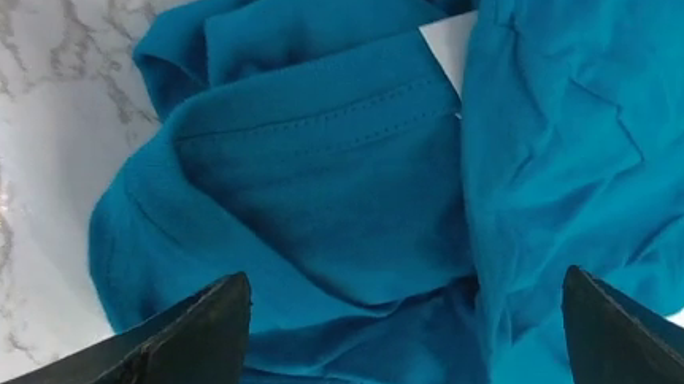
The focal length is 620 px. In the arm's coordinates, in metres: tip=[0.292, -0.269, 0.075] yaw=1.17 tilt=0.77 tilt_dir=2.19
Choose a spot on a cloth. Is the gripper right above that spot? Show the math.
Cloth: pixel (407, 238)
Going straight down, the gripper lands at: (365, 260)
Gap right in the picture: about 0.011 m
Gap up in the picture: about 0.006 m
Picture right, in the arm's axes = (cos(yaw), sin(yaw)) = (cos(1.17), sin(1.17)) = (0.390, 0.921)
Picture up, in the arm's axes = (-sin(yaw), cos(yaw)) = (-0.921, 0.390)
Move = gap right * picture right + gap up * picture up = 0.011 * (0.390, 0.921) + 0.006 * (-0.921, 0.390) = (-0.001, 0.012) m
Goal = tip + move = (0.292, -0.269) + (-0.001, 0.012) = (0.291, -0.257) m
Distance to move = sqrt((-0.001)^2 + 0.012^2) = 0.012 m
Lined up (within 0.02 m)? 0.012 < 0.02, so yes
